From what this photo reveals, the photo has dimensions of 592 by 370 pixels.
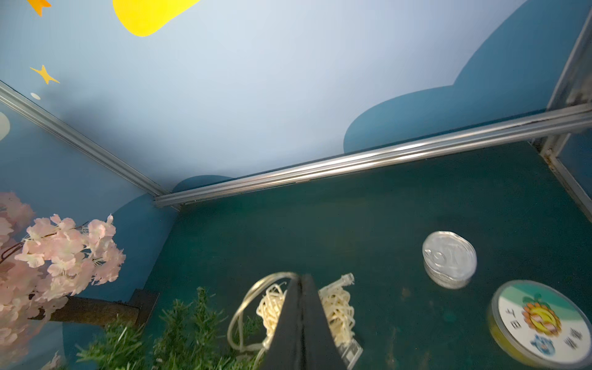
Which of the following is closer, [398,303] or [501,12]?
[501,12]

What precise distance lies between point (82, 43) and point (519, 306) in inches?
34.16

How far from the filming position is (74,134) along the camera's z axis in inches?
25.18

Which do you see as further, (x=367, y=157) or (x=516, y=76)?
(x=367, y=157)

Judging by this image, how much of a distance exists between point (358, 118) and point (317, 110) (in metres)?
0.10

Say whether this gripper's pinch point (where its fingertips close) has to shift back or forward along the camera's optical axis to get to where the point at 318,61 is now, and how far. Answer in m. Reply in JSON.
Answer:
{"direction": "forward", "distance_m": 0.302}

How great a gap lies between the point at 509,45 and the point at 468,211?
0.28 m

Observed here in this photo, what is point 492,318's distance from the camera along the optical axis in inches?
11.76

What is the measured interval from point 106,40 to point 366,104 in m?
0.56

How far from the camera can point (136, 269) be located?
0.75 m

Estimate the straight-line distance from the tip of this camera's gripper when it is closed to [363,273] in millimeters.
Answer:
413

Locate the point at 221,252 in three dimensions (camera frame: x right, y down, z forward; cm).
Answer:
(-23.9, 23.1, 66.7)

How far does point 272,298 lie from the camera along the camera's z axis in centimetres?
13.6

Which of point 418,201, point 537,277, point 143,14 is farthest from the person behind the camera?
point 418,201

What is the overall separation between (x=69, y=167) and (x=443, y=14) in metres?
1.00

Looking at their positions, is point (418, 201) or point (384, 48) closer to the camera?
point (384, 48)

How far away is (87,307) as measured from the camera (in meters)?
0.56

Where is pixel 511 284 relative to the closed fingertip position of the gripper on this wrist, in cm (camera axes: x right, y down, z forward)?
(29.7, 9.1, 19.1)

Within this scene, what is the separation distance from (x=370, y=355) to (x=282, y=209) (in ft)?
1.28

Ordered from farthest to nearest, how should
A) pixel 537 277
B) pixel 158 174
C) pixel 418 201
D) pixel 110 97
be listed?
pixel 158 174 > pixel 110 97 > pixel 418 201 > pixel 537 277

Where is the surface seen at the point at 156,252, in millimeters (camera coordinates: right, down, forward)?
(-553, 284, 819)

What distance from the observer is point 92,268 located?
44.5 centimetres

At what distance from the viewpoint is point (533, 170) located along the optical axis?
0.42 metres

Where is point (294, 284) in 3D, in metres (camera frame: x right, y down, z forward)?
(0.000, 0.042, 0.085)

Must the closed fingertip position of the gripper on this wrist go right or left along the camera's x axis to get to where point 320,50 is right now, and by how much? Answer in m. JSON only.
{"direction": "right", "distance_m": 0.044}

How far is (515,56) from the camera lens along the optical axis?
0.34 meters

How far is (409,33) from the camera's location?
339 millimetres
